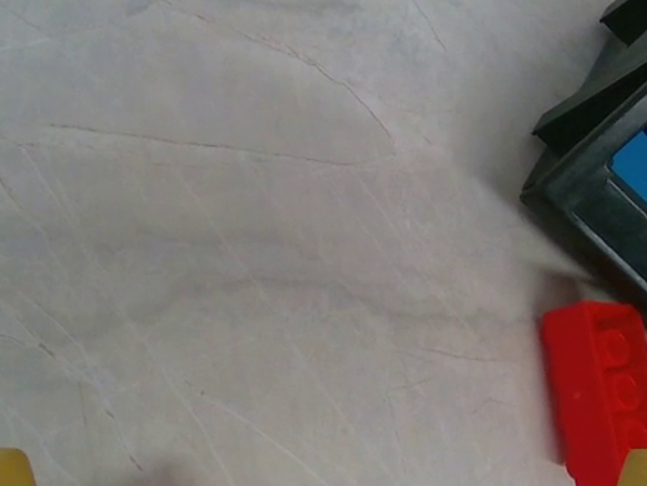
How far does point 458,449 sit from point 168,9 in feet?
0.589

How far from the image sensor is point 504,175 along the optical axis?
241 mm

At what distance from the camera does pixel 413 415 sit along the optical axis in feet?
0.636

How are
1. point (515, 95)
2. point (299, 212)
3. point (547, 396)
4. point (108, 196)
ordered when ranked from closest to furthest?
point (108, 196)
point (299, 212)
point (547, 396)
point (515, 95)

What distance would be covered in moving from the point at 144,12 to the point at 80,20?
21mm

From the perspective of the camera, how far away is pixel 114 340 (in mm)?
162

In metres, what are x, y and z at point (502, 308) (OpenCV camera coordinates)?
(0.069, 0.025, 0.222)

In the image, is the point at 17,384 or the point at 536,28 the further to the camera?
the point at 536,28

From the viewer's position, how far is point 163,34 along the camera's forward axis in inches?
7.66

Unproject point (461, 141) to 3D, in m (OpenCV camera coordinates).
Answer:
(0.056, -0.041, 0.236)

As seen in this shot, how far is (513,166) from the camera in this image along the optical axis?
0.245m

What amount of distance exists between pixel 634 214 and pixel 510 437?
0.295 feet

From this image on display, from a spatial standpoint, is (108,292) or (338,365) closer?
(108,292)

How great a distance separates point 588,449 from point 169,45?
0.649 feet

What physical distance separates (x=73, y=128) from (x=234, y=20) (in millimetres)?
71

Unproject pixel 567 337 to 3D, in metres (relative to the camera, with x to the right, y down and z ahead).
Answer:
(0.088, 0.034, 0.208)

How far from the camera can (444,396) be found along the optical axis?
0.658 ft

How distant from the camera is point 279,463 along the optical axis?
171 millimetres

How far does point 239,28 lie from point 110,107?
0.185 ft

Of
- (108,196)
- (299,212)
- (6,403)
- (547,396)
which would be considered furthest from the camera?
(547,396)

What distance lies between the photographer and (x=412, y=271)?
8.24 inches

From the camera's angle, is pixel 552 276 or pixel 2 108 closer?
pixel 2 108

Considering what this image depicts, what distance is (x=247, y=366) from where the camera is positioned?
0.175 meters
